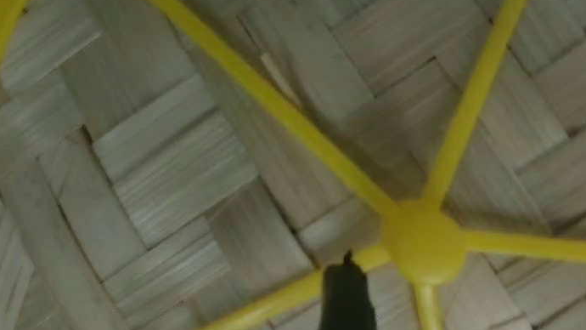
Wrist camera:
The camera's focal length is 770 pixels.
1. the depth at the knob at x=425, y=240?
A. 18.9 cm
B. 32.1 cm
A
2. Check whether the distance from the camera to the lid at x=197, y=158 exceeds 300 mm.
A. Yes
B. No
B
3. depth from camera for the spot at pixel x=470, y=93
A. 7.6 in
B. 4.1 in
A
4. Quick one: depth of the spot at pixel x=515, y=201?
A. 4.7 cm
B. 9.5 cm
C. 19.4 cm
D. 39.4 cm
C
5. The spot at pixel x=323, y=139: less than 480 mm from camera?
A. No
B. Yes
B
